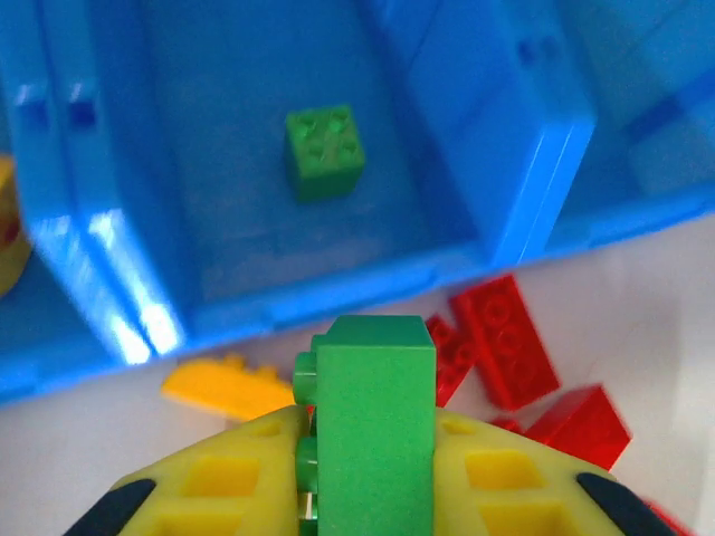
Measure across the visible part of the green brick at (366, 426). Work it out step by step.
Actual size ~ 1.9 cm
Endpoints: (315, 427), (435, 425)
Size in the image = sqrt((435 - 315)**2 + (427 - 425)**2) = 120 px
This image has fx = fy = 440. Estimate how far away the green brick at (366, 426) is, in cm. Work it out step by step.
Distance = focal length * actual size / size in the image = 440 * 1.9 / 120 = 7.0 cm
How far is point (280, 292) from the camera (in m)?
0.174
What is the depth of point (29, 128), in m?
0.113
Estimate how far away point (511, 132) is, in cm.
15.9
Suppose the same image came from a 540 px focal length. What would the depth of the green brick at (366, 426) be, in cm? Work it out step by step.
Distance = focal length * actual size / size in the image = 540 * 1.9 / 120 = 8.6 cm
